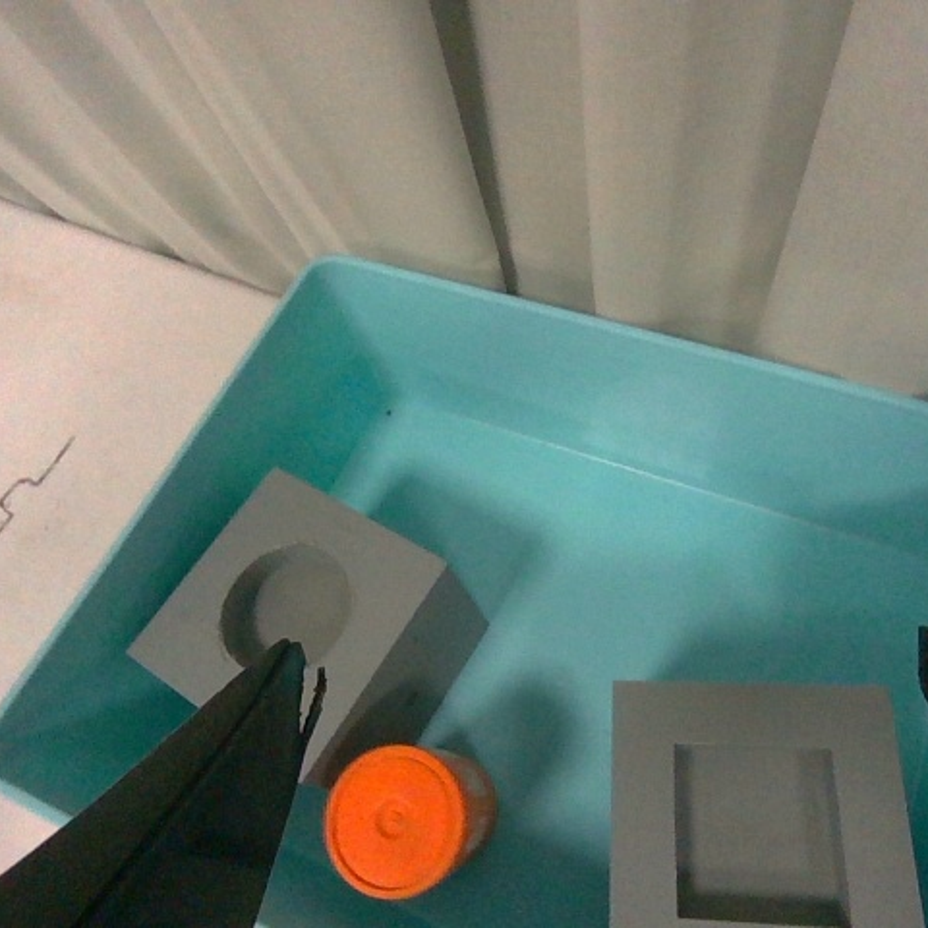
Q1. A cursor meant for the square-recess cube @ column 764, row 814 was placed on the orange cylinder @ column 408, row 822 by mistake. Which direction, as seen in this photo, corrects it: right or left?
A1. Right.

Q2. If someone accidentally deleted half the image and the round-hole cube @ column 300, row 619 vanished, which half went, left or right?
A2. Left.

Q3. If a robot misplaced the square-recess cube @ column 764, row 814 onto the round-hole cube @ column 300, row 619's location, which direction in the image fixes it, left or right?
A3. Right.

